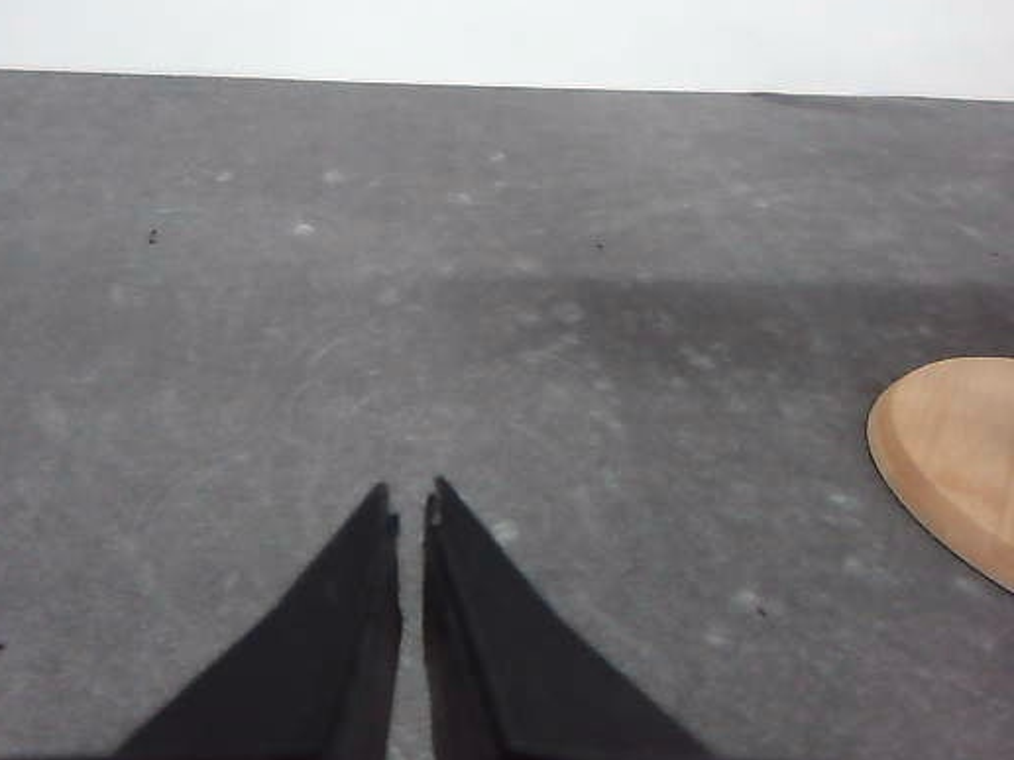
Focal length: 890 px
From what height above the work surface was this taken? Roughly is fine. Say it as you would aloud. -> twenty-one centimetres
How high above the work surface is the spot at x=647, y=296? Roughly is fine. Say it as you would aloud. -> zero centimetres
